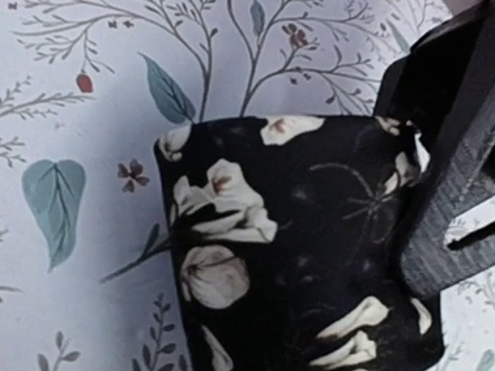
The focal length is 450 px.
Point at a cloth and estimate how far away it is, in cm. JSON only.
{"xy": [303, 324], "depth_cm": 9.2}
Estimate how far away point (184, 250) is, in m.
0.103
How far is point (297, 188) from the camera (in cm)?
9.6
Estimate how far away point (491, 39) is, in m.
0.098
